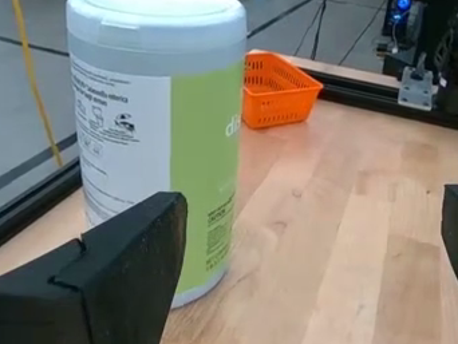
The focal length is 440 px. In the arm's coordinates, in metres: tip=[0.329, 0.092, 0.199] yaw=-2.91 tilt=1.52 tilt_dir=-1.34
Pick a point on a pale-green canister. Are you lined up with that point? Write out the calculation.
Pale-green canister: pixel (156, 133)
Where the gripper would land if lowered straight down: below the picture
Offset right in the picture ≈ -0.074 m
Offset up in the picture ≈ 0.130 m
Picture right, in the arm's axes = (cos(yaw), sin(yaw)) = (cos(-2.91), sin(-2.91)) = (-0.973, -0.230)
Picture up, in the arm's axes = (-sin(yaw), cos(yaw)) = (0.230, -0.973)
Move = offset right * picture right + offset up * picture up = -0.074 * (-0.973, -0.230) + 0.130 * (0.230, -0.973) = (0.102, -0.109) m
Target = tip + move = (0.329, 0.092) + (0.102, -0.109) = (0.431, -0.017) m
Distance to move = sqrt(0.102^2 + (-0.109)^2) = 0.149 m
Lined up (within 0.02 m)? 0.149 >= 0.02, so no
